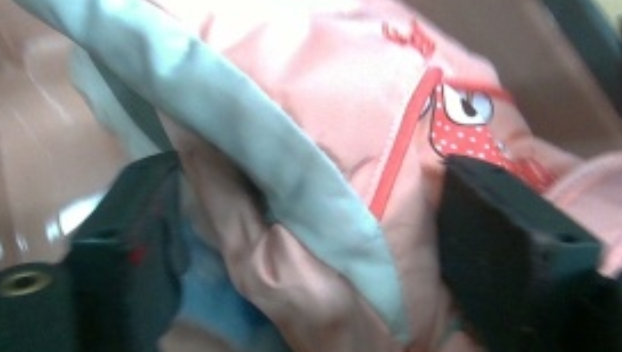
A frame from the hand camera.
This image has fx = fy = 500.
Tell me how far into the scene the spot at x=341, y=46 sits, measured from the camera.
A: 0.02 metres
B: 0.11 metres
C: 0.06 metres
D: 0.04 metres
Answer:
B
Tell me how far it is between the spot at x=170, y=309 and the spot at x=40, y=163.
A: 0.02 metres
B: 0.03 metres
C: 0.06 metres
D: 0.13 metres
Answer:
D
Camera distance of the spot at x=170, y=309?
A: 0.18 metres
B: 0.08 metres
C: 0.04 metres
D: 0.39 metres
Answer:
B
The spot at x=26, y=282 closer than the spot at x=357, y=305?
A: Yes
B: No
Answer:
A
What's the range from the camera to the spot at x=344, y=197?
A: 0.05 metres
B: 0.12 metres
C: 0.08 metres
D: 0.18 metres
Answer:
C
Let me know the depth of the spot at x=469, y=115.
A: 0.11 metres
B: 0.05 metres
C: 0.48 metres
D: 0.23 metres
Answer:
A
